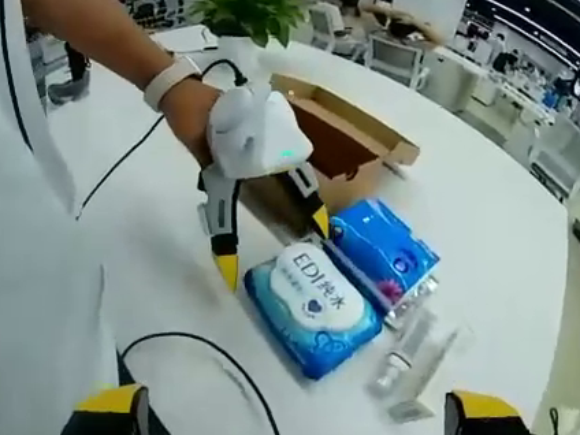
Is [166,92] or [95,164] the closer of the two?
[166,92]

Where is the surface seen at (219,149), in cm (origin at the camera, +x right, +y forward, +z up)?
(-5.5, 22.0, 5.5)

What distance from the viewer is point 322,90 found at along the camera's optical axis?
0.65 m

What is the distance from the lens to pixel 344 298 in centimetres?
28.1

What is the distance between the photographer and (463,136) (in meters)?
0.80

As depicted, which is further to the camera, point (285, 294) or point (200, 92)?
point (285, 294)

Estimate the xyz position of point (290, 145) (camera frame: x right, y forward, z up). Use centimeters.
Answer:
(0.1, 22.1, 5.6)

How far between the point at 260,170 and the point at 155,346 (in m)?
0.23

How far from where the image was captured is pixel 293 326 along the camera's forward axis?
26.6cm

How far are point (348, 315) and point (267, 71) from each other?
2.882 ft

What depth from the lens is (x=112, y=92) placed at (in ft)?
2.49

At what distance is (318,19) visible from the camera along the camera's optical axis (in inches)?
94.86

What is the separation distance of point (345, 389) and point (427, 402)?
9.6 cm

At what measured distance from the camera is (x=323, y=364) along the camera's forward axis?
0.25m

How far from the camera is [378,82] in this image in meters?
0.99

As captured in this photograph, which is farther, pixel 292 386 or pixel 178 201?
pixel 178 201

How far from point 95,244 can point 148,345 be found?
0.622 ft
